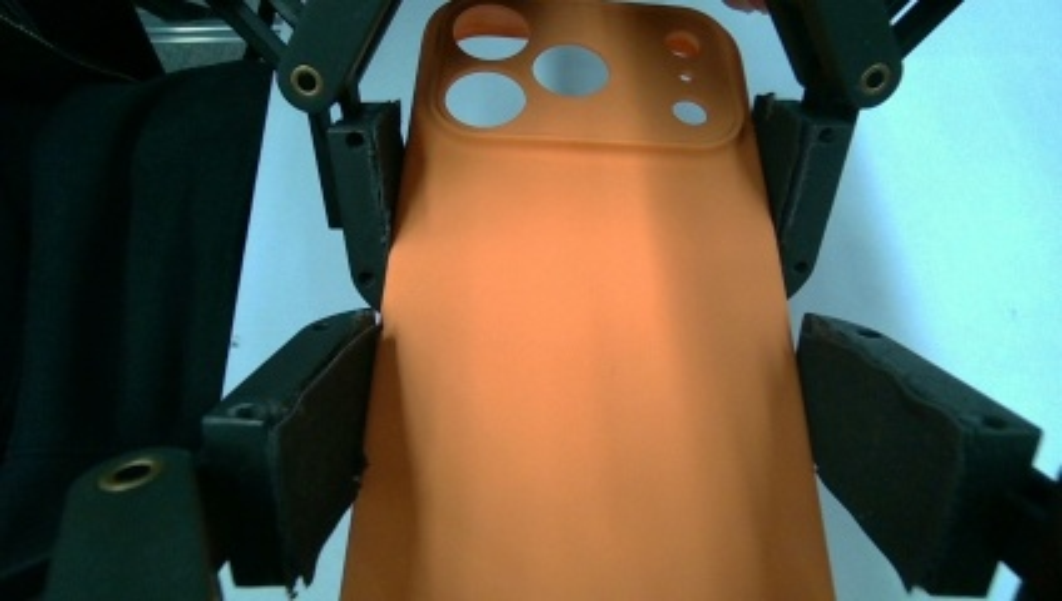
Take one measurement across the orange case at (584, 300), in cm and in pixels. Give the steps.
True size ≈ 6.5 cm
Opposite edges: (384, 300), (785, 300)
Size in the image = 785 - 384 = 401 px
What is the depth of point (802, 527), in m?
0.078
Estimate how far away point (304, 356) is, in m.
0.071
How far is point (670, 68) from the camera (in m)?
0.103
